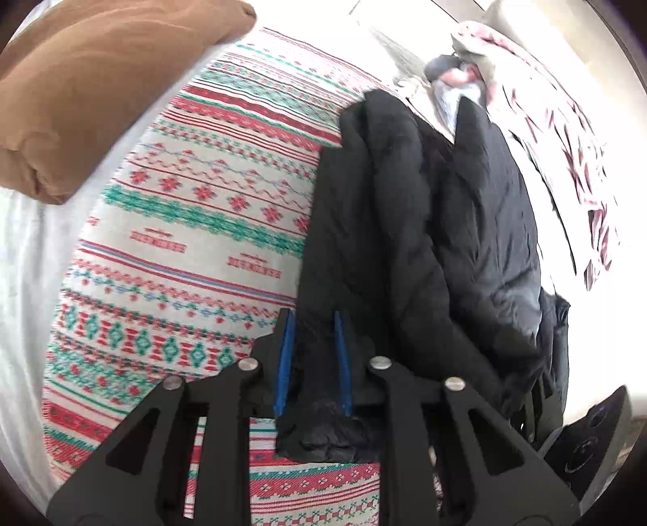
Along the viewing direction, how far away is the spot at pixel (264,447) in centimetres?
13.1 centimetres.

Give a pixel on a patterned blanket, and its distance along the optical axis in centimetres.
(194,227), 16.3 centimetres

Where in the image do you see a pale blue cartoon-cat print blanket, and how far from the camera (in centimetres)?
Pale blue cartoon-cat print blanket not found.

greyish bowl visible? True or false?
False.

